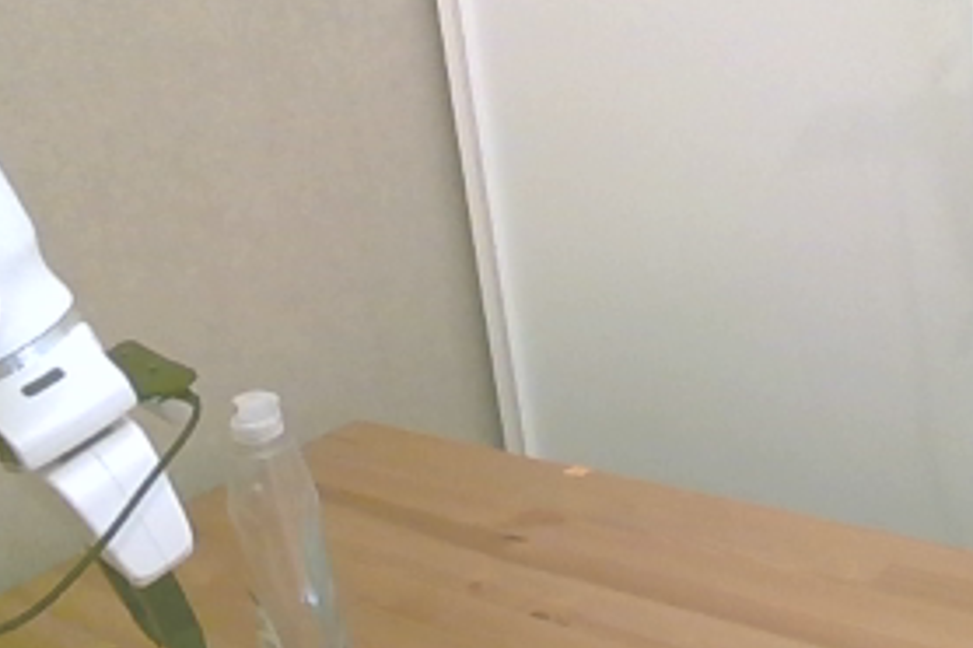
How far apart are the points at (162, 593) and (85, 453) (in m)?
0.125
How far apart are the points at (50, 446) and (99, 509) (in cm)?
3.9
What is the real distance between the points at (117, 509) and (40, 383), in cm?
7.4
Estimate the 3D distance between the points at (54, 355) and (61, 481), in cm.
7.0
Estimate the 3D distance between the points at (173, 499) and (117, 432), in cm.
4.3
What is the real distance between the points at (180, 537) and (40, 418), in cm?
9.1
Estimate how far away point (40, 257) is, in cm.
70.9
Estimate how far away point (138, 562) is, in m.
0.681
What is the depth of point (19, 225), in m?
0.693
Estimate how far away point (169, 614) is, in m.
0.767
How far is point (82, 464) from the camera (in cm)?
67.0
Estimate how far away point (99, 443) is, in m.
0.677
